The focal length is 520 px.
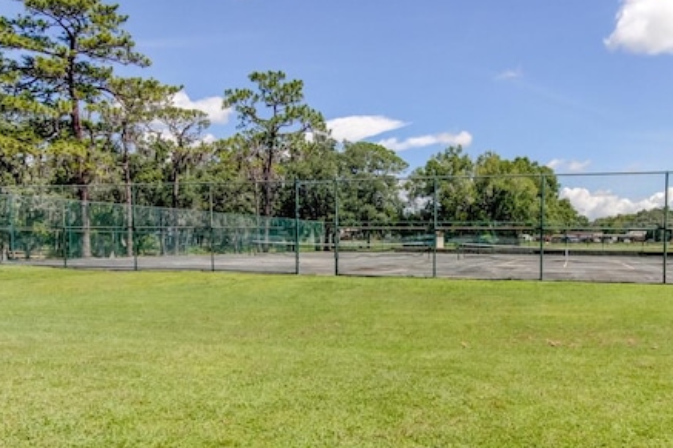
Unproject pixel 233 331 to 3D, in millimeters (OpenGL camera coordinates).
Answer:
(-1198, -1280, -6254)

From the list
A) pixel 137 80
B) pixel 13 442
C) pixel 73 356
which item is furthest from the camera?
pixel 137 80

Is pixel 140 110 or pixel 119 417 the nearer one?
pixel 119 417

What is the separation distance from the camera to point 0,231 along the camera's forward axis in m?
18.4

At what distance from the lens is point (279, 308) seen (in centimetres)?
820

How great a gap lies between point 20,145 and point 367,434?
75.8 ft

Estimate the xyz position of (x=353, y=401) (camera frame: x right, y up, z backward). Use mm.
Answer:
(122, -1196, -3474)

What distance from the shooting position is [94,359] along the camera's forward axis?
4835 millimetres

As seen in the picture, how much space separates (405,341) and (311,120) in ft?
95.9

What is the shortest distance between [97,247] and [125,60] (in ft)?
30.5

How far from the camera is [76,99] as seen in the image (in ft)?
77.9

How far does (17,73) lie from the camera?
73.8ft

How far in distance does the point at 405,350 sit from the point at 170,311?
437 centimetres

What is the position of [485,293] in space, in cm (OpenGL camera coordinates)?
(281, -130, -945)

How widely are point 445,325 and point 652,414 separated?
3411 mm

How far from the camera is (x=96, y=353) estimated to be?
16.7 feet

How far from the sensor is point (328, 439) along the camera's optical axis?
287cm

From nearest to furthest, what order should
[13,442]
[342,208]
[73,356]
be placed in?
[13,442], [73,356], [342,208]

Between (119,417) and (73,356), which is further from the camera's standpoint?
(73,356)

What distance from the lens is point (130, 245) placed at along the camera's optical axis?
806 inches

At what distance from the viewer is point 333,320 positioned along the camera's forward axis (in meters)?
6.91

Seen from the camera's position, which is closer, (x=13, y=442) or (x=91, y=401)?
(x=13, y=442)

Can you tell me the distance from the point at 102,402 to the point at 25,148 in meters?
21.7
